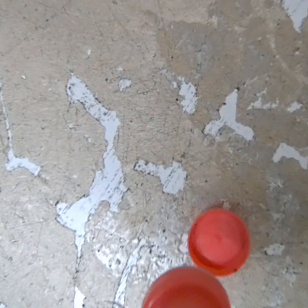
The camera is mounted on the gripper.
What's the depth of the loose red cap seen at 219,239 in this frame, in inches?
6.7in
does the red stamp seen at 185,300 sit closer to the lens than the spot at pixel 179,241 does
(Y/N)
Y
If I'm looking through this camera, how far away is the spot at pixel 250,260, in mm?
172mm
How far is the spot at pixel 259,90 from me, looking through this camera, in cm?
16.8cm
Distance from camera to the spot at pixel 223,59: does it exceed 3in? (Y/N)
Y
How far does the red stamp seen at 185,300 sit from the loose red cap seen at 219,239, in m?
0.070m
